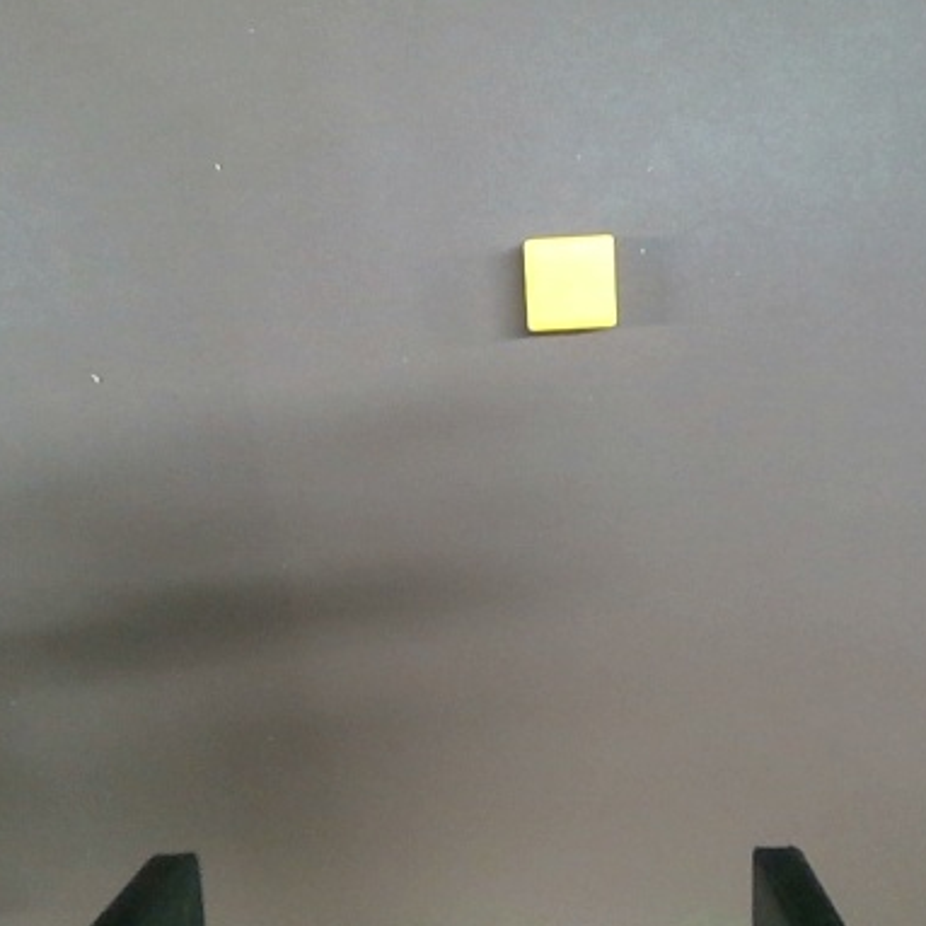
Prompt: How wide must the gripper open to fit around the block @ x=569, y=271?
Response: That'd be about 0.050 meters.

Prompt: From this vantage point, how far off is the block @ x=569, y=271?
Response: The block @ x=569, y=271 sits about 0.520 meters away.

